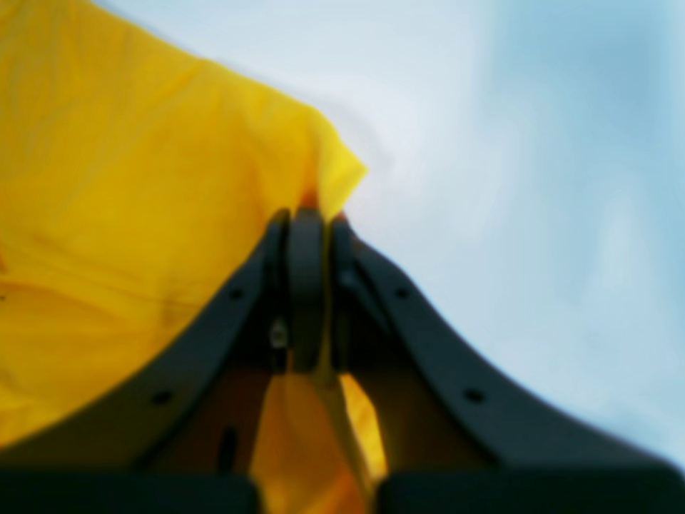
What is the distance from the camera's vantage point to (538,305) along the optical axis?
129 mm

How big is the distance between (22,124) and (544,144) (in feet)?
0.59

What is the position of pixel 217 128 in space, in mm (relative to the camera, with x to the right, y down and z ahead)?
(-42, -43, 129)

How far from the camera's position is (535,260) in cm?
12.9

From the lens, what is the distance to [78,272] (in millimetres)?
132

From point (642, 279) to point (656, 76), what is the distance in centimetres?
6.1

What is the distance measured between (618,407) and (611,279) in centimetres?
3.9

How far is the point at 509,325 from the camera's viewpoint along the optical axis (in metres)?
0.13

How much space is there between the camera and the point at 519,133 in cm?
12.8

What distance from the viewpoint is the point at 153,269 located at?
0.13 meters

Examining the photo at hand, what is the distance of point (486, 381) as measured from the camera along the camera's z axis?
61mm

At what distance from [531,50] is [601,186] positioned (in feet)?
0.16

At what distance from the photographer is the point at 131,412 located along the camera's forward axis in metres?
0.05

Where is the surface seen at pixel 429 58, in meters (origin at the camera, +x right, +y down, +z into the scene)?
(0.028, -0.065, 0.131)

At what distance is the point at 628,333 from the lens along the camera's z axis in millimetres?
125

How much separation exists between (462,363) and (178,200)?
107 millimetres

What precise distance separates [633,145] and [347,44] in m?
0.10

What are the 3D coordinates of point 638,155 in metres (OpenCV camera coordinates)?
(0.090, -0.031, 0.124)
